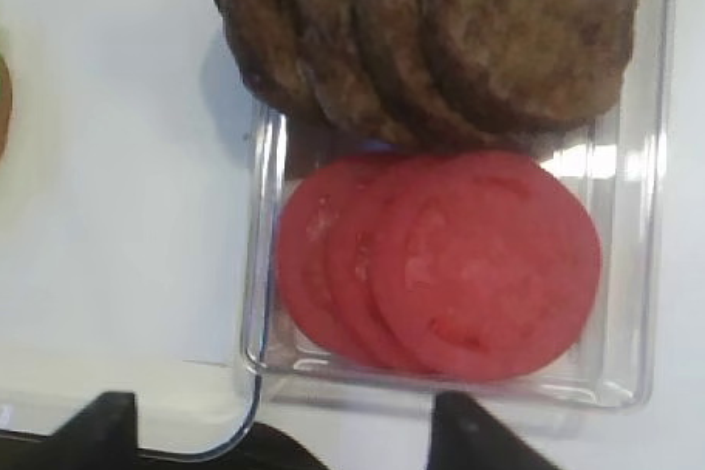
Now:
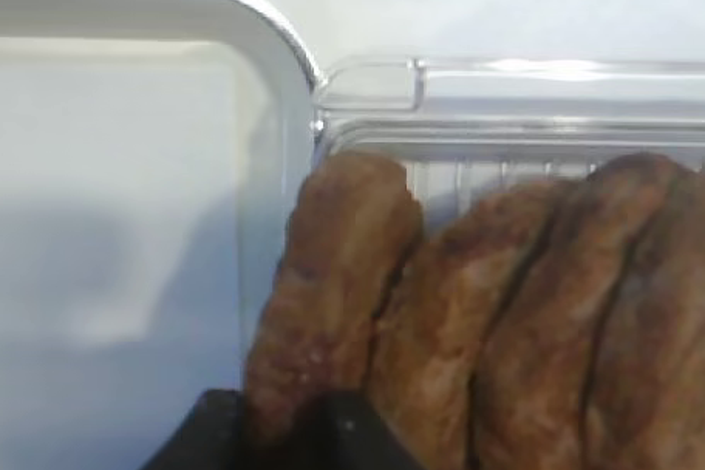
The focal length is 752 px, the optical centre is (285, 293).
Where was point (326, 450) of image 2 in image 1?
on the gripper
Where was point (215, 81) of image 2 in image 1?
out of view
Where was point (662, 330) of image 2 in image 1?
out of view
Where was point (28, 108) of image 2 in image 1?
out of view
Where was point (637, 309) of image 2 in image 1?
out of view
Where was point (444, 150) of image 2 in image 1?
out of view
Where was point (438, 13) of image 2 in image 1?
out of view
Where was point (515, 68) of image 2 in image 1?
out of view
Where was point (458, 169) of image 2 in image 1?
out of view
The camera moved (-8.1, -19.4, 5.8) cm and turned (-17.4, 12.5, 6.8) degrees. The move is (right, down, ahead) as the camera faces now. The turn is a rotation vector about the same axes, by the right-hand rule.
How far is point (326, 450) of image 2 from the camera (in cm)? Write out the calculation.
In image 1: it moves with the camera, so can't triangulate
Depth ~ 10.8 cm
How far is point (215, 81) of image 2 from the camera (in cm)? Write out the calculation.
In image 1: out of view, so can't triangulate
Depth ~ 18.8 cm
